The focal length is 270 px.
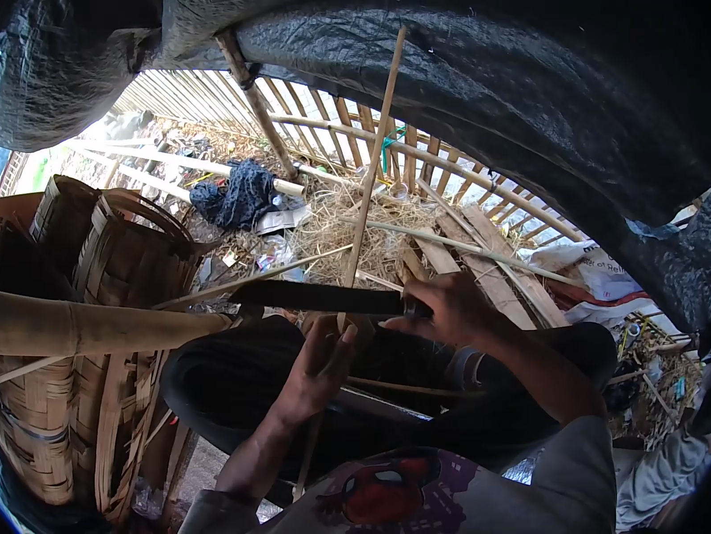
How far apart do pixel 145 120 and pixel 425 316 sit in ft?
9.07

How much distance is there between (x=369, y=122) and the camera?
850 mm

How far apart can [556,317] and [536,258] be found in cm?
29.5

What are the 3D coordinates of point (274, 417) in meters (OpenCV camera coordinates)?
(-0.088, 0.169, 0.261)

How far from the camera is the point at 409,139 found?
84.4 centimetres

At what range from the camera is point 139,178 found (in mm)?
1434

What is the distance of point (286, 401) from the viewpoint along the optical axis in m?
0.26

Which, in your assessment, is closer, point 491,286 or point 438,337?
point 438,337

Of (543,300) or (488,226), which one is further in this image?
(488,226)

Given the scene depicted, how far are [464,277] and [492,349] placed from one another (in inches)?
3.73

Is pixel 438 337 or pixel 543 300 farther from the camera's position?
pixel 543 300

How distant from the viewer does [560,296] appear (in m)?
0.91

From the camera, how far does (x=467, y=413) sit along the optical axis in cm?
48.3

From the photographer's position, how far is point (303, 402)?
0.26m

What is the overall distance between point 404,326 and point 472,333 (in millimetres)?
83

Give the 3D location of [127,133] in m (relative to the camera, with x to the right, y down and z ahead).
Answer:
(-2.170, -1.283, 1.680)

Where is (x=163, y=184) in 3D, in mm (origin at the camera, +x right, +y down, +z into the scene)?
(-1278, -549, 1435)

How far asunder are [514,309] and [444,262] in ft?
0.93

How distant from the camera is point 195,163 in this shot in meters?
1.46

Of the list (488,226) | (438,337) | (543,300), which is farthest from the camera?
(488,226)

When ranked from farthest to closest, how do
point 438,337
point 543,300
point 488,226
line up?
point 488,226 → point 543,300 → point 438,337

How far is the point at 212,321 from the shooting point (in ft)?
1.91

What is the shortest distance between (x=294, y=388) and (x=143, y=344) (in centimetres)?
32.6
